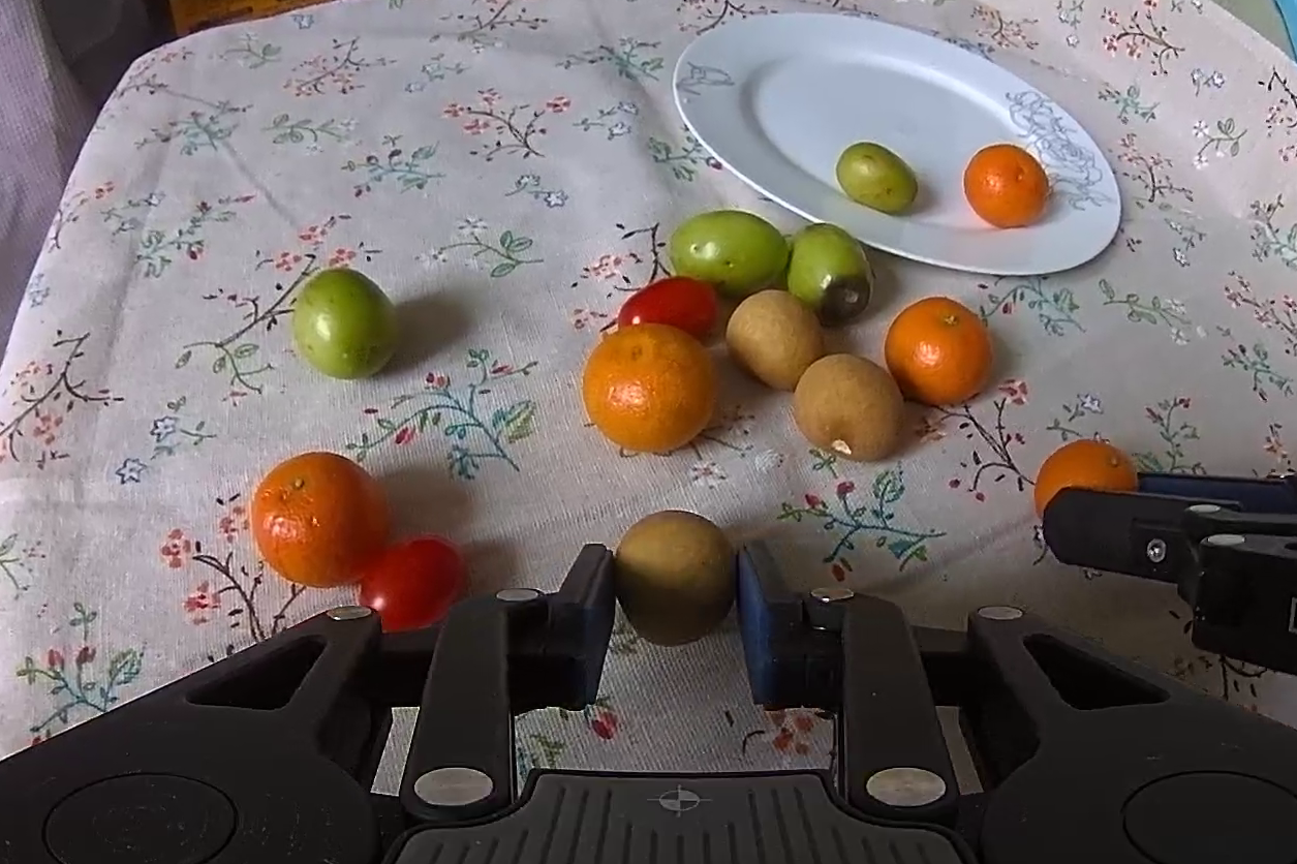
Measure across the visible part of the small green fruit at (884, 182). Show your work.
Actual span: about 3.2 cm
Endpoints: (838, 159), (917, 198)
Span in the image = sqrt((917 - 838)^2 + (198 - 159)^2) = 88 px
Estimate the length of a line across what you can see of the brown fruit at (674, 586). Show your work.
Actual span: about 2.7 cm
Endpoints: (674, 511), (674, 646)
Span in the image = 646 - 511 = 135 px
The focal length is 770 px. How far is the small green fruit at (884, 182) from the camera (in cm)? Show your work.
Depth = focal length * actual span / span in the image = 770 * 3.2 / 88 = 28.0 cm
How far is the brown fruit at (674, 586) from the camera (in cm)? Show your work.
Depth = focal length * actual span / span in the image = 770 * 2.7 / 135 = 15.4 cm
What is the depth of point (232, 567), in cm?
16.4
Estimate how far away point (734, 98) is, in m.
0.313
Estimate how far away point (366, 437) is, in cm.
19.4
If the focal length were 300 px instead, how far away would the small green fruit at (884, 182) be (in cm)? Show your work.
Depth = focal length * actual span / span in the image = 300 * 3.2 / 88 = 10.9 cm
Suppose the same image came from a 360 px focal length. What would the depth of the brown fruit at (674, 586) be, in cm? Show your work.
Depth = focal length * actual span / span in the image = 360 * 2.7 / 135 = 7.2 cm
